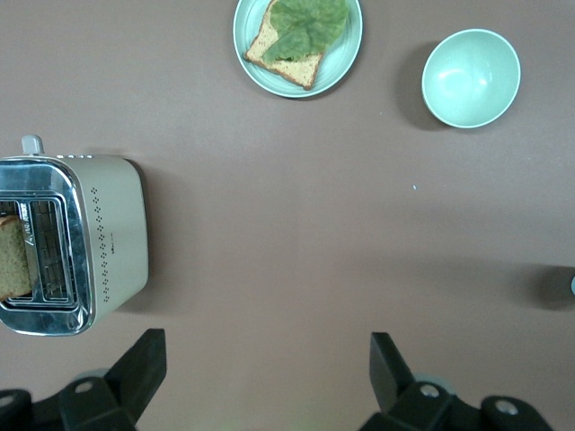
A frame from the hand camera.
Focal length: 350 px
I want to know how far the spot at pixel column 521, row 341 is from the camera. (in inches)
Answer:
Around 24.1 inches
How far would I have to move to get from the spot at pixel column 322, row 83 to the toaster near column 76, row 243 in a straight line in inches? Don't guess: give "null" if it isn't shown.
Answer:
Around 16.8 inches
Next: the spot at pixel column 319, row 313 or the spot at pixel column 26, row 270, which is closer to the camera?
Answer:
The spot at pixel column 26, row 270
